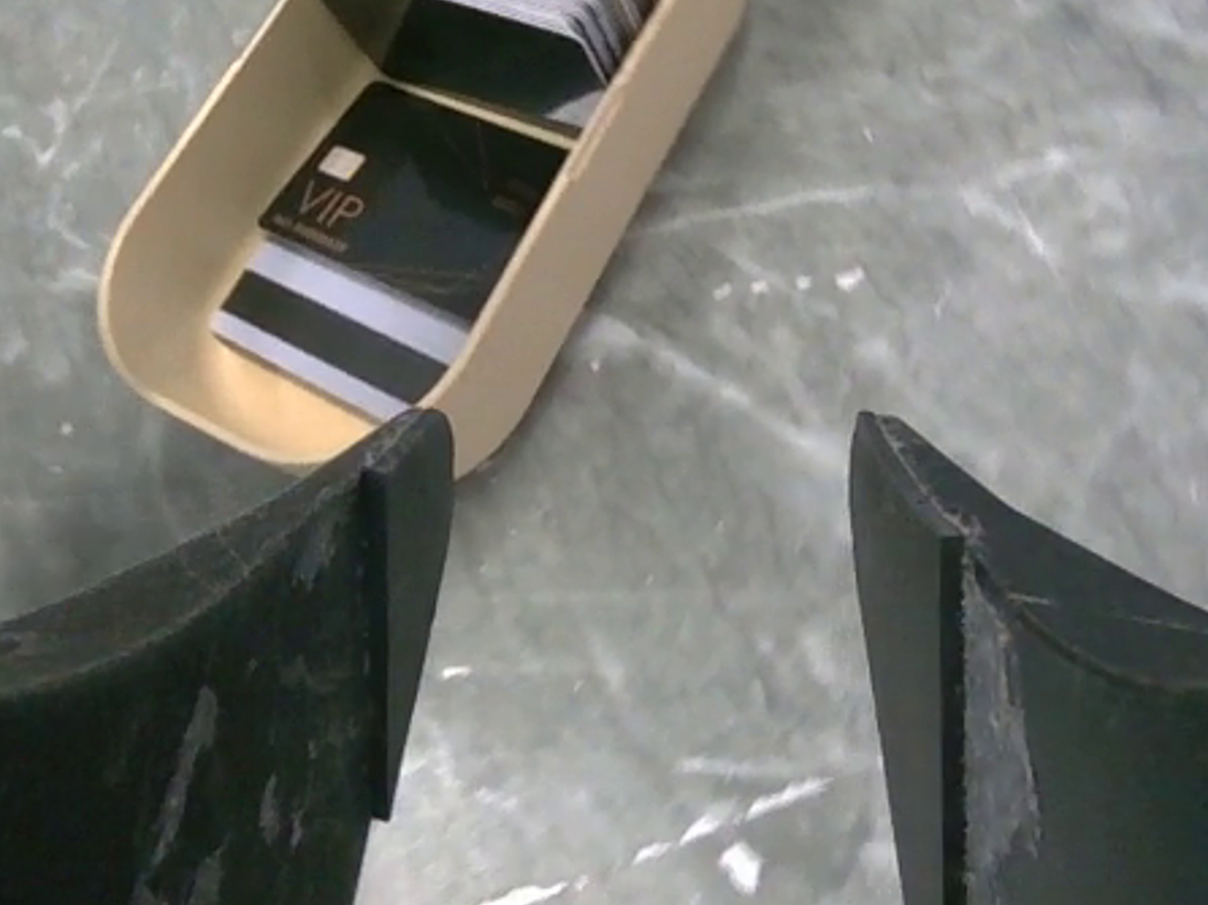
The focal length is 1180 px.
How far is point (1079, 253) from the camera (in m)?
0.269
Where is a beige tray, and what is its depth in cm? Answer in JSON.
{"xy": [285, 90], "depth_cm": 30.7}
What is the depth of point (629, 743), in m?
0.246
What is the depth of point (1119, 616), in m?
0.080
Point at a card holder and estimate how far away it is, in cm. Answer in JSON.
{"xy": [348, 36], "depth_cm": 31.9}
